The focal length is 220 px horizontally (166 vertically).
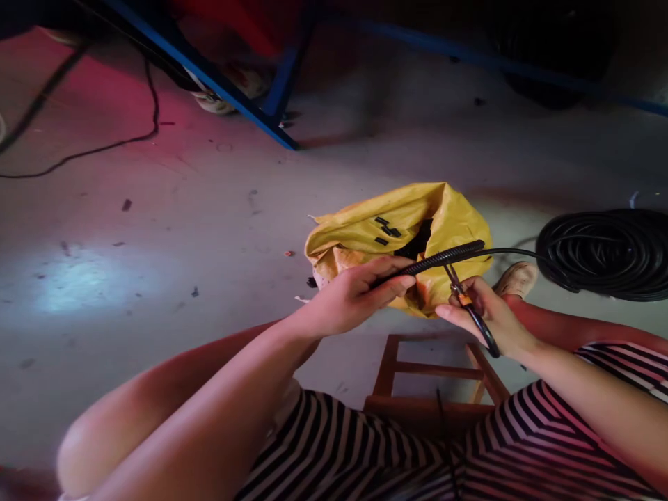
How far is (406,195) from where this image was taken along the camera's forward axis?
483 millimetres

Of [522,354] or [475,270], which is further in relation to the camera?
[475,270]

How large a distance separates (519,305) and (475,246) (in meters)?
0.431

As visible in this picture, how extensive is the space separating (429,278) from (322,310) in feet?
1.113

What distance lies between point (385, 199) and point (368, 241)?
15.7cm

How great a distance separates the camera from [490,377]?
1.416 feet

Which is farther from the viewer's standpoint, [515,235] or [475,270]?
[515,235]

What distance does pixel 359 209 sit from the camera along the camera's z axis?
53.1cm

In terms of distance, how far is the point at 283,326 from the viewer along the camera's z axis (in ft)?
0.801

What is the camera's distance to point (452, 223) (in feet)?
1.547

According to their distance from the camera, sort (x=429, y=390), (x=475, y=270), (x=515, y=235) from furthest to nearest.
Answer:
(x=429, y=390) > (x=515, y=235) > (x=475, y=270)

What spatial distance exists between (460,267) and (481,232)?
148 mm

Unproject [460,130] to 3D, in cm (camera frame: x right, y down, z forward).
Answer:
(37.7, -51.9, 61.1)

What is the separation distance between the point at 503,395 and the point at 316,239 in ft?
2.080

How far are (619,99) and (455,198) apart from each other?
85.0 cm

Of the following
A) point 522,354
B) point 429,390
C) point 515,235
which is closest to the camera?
point 522,354

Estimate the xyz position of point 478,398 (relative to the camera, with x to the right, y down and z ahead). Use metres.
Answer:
(0.363, 0.538, 0.507)

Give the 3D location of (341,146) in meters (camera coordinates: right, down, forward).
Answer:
(0.021, -0.423, 0.731)

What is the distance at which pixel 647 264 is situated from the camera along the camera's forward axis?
0.322 m

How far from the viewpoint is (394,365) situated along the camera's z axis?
0.528 metres

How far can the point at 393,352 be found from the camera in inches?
23.18

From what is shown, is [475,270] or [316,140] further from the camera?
[316,140]

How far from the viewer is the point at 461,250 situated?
0.740ft
